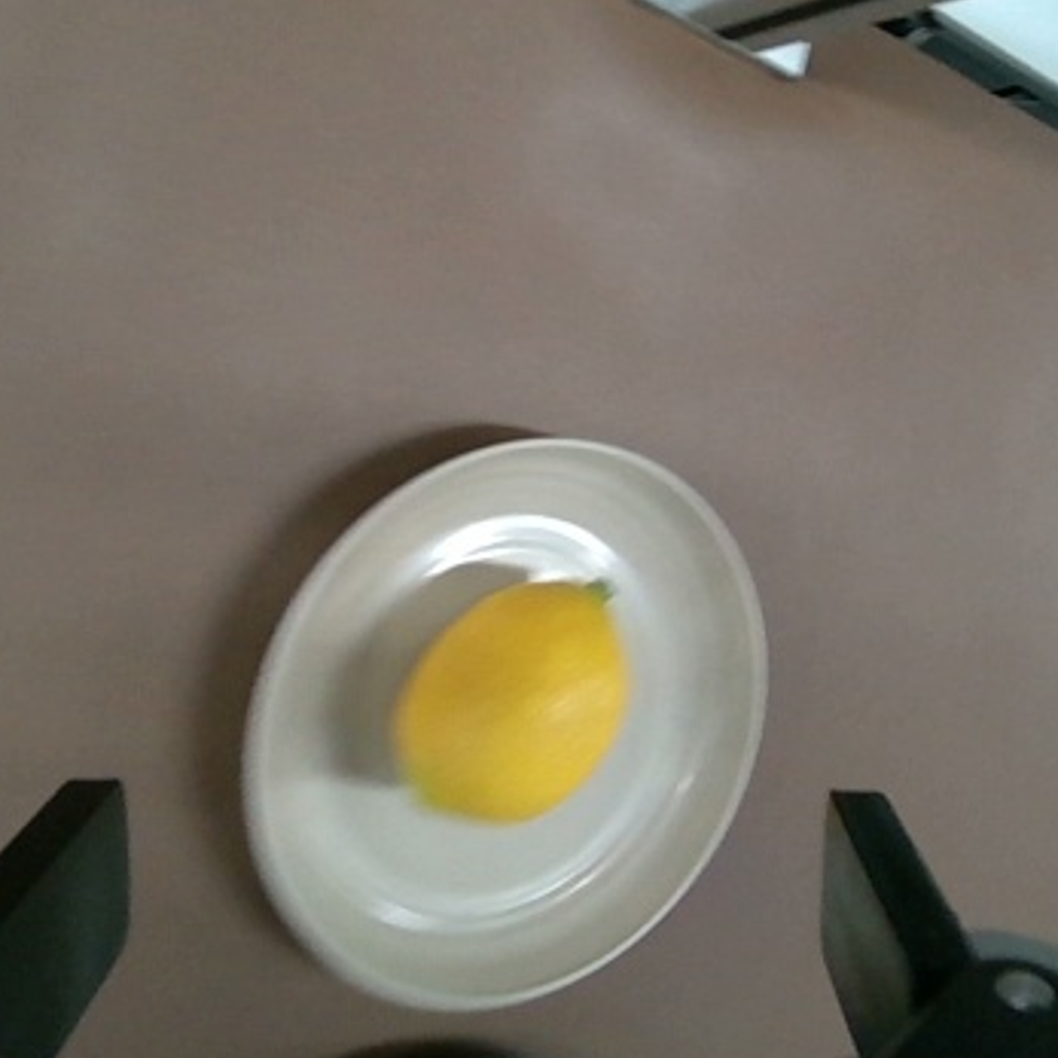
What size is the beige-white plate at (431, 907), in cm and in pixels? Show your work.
Actual size: about 19.6 cm
Opposite edges: (295, 932), (711, 516)
Size in pixels = sqrt((711 - 295)^2 + (932 - 516)^2) = 588 px
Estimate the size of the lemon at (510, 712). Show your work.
Actual size: about 7.1 cm
Opposite edges: (510, 586), (510, 821)
Size in pixels = 821 - 586 = 235 px
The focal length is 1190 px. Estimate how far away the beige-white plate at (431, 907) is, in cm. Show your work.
Depth = focal length * actual size / size in pixels = 1190 * 19.6 / 588 = 39.7 cm
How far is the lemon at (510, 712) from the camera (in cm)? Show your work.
Depth = focal length * actual size / size in pixels = 1190 * 7.1 / 235 = 36.0 cm
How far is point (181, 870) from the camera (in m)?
0.373
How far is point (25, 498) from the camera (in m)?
0.344
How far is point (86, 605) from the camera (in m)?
0.354
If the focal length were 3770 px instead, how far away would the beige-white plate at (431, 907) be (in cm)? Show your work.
Depth = focal length * actual size / size in pixels = 3770 * 19.6 / 588 = 125.7 cm
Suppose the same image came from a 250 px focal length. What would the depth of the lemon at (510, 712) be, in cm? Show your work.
Depth = focal length * actual size / size in pixels = 250 * 7.1 / 235 = 7.6 cm
